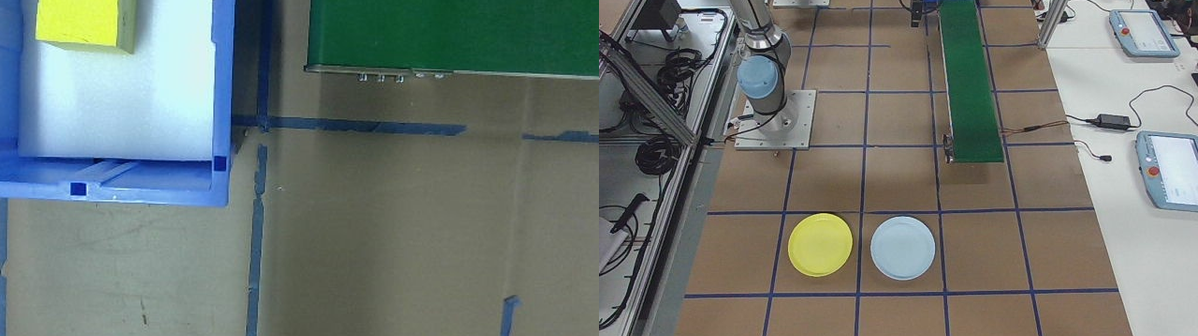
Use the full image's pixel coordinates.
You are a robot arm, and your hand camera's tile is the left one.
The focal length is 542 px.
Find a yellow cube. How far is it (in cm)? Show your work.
Location: (84, 6)
Endpoints: (36, 3), (135, 9)
Size in the image = √((135 − 36)² + (9 − 3)²) = 99 px
Physical size ≈ 7.5 cm
Distance from the camera = focal length × physical size ÷ size in the image = 542 × 7.5 ÷ 99 = 41.1 cm
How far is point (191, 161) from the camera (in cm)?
46.6
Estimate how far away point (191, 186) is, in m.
0.39
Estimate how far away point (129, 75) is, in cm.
45.8
